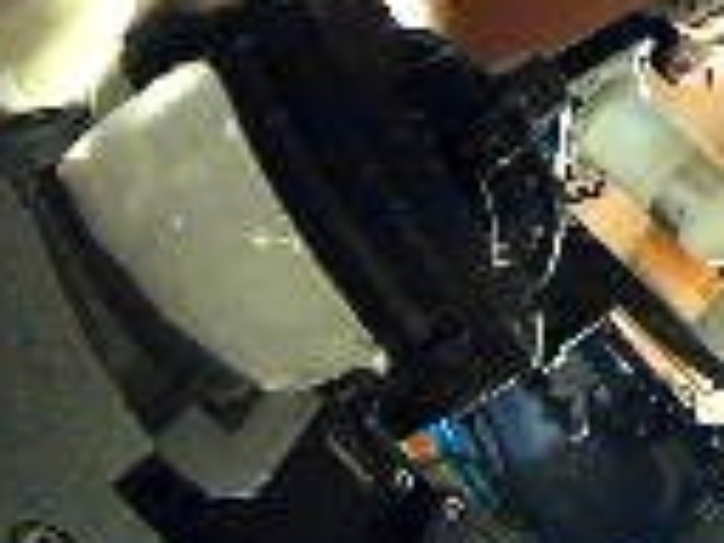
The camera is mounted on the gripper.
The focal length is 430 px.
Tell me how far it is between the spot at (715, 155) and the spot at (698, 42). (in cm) 60.0 cm.
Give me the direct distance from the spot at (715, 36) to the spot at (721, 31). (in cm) 1.8 cm.
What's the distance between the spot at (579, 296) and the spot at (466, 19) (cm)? 38.8 cm.
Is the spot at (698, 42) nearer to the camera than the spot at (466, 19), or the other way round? The spot at (466, 19).
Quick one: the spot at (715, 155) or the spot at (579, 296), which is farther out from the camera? The spot at (579, 296).
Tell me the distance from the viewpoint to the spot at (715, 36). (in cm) 61.0 cm.
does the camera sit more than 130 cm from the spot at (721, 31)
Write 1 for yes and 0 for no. 0
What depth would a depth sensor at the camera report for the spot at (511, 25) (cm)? 20.3 cm.
